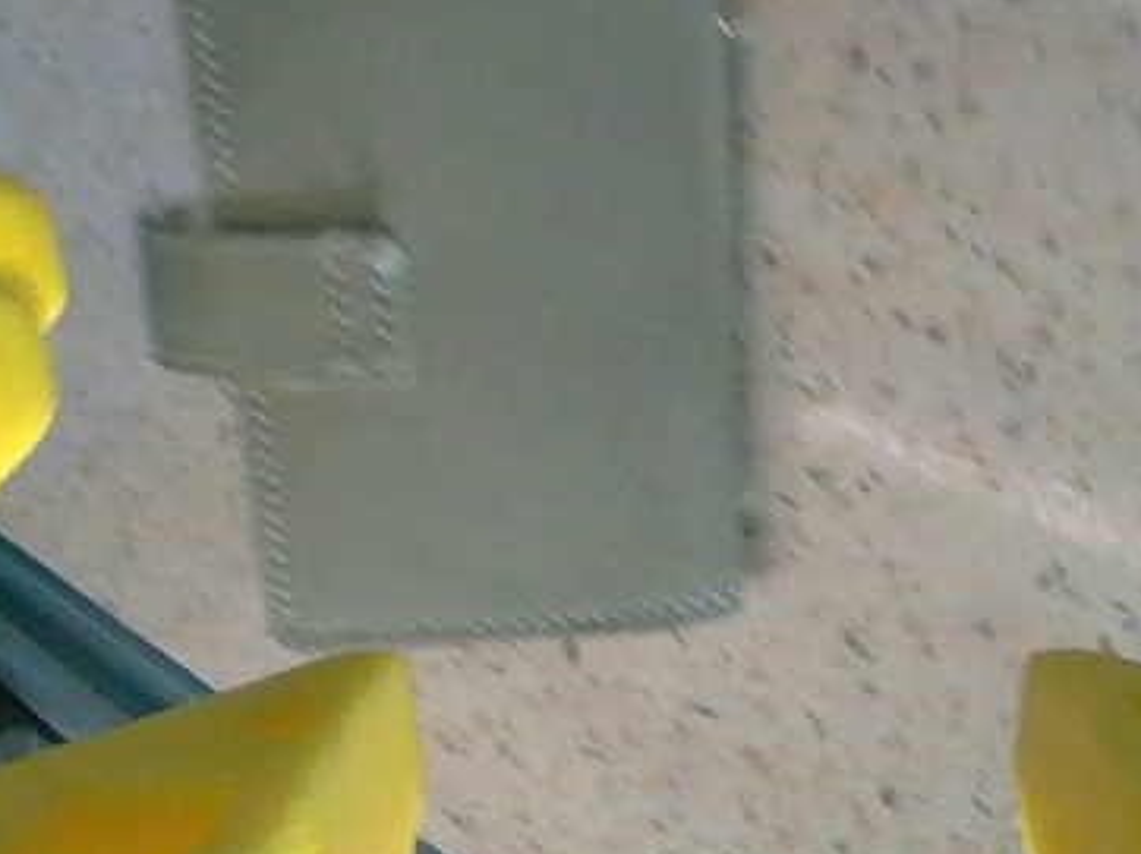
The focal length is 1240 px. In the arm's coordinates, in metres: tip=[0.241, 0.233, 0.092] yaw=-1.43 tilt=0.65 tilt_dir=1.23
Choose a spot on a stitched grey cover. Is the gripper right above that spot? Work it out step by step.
Stitched grey cover: pixel (464, 111)
Spot straight below the gripper: (1069, 425)
Offset right in the picture ≈ -0.072 m
Offset up in the picture ≈ 0.041 m
Picture right, in the arm's axes = (cos(yaw), sin(yaw)) = (cos(-1.43), sin(-1.43)) = (0.140, -0.990)
Picture up, in the arm's axes = (-sin(yaw), cos(yaw)) = (0.990, 0.140)
Move = offset right × picture right + offset up × picture up = -0.072 × (0.140, -0.990) + 0.041 × (0.990, 0.140) = (0.031, 0.077) m
Target = tip + move = (0.241, 0.233) + (0.031, 0.077) = (0.272, 0.310) m
Length of the move = √(0.031² + 0.077²) = 0.083 m
Lined up (within 0.02 m)? 0.083 ≥ 0.02, so no
